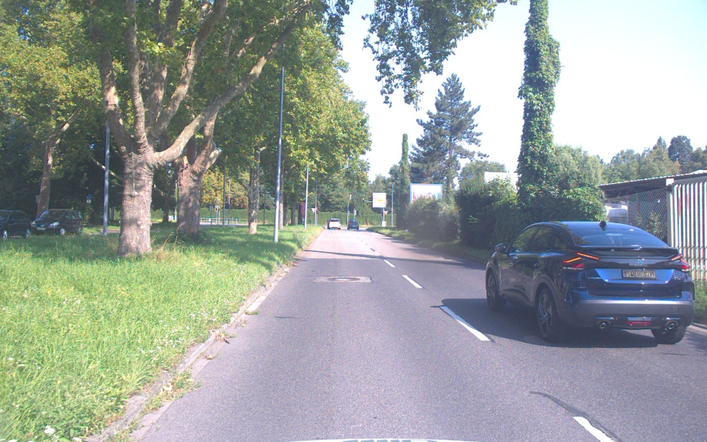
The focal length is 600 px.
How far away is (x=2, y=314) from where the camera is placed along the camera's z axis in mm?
6460

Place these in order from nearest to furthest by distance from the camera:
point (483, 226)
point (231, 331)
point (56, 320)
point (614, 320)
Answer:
1. point (56, 320)
2. point (614, 320)
3. point (231, 331)
4. point (483, 226)

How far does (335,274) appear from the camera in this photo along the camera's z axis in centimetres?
1667

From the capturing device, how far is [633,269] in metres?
6.66

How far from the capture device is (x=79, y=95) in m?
38.1

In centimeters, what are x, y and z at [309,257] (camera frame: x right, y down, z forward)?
(-176, 138, 2372)

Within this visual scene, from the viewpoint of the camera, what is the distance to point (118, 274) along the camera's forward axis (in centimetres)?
888

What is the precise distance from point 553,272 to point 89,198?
62.5 metres

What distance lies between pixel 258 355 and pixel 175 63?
8.04 meters

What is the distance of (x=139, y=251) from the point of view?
13.2 meters

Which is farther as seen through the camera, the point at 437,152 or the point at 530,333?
the point at 437,152

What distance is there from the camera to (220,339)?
7581 mm

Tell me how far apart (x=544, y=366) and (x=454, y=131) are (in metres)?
69.5

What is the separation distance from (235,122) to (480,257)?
454 inches

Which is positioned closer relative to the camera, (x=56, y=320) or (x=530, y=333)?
(x=56, y=320)

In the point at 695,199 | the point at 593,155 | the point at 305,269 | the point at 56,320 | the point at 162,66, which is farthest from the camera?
the point at 593,155

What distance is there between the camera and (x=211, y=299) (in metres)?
8.78

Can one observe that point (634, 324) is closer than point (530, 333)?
Yes

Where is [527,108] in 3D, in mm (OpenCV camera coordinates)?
(5618, -3486, 19315)

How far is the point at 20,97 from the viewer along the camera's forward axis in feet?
125

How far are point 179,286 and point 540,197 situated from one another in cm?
1337

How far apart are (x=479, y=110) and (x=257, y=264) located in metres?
62.0

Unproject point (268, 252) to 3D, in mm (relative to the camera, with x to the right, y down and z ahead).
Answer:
(-2663, 944, 18728)
